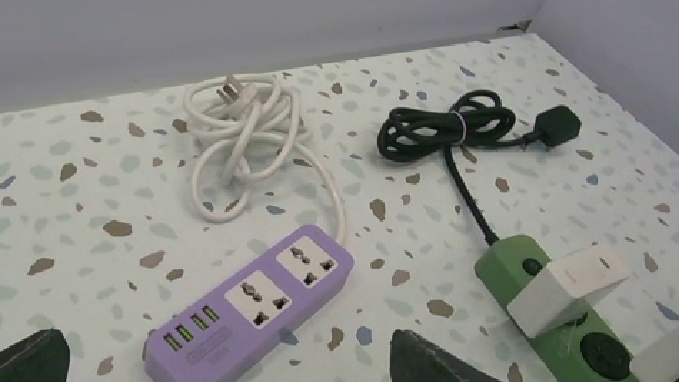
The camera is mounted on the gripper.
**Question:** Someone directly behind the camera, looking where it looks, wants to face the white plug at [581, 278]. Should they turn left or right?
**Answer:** Right.

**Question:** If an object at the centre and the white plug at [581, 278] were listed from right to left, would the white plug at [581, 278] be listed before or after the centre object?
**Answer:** Before.

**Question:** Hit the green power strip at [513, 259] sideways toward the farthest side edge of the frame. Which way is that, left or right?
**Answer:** Left.

